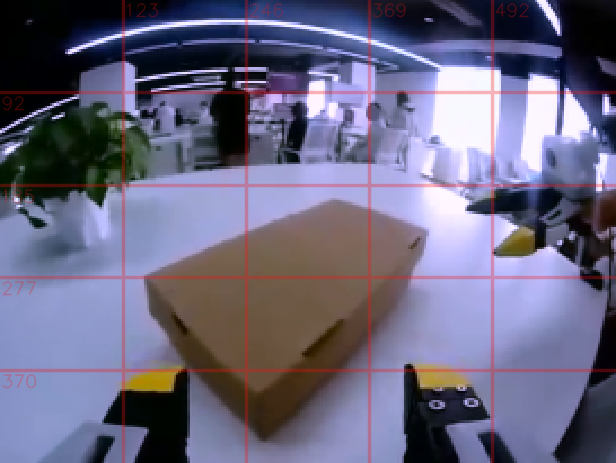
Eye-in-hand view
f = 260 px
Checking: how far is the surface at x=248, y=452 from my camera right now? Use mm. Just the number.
145
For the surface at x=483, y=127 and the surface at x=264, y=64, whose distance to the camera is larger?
surface at x=264, y=64
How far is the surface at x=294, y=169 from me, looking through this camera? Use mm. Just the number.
1032
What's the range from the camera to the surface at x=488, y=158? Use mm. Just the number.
2783
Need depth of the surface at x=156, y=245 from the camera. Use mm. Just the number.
431
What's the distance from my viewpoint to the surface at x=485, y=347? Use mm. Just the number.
247
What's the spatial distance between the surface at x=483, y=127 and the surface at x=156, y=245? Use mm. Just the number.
5465
